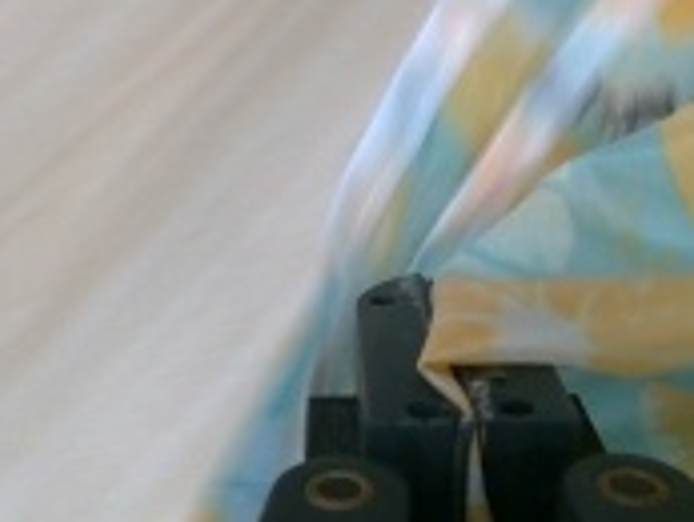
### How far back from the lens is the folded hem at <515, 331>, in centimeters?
Depth: 10.5 cm.

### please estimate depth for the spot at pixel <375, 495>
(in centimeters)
Around 7.1 cm.

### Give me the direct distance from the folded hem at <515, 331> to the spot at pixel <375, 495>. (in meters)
About 0.040 m apart.

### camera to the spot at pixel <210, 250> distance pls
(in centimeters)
19.2 cm or so.

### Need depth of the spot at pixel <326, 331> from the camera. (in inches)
The depth is 7.2 in.

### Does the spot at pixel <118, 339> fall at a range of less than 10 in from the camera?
yes

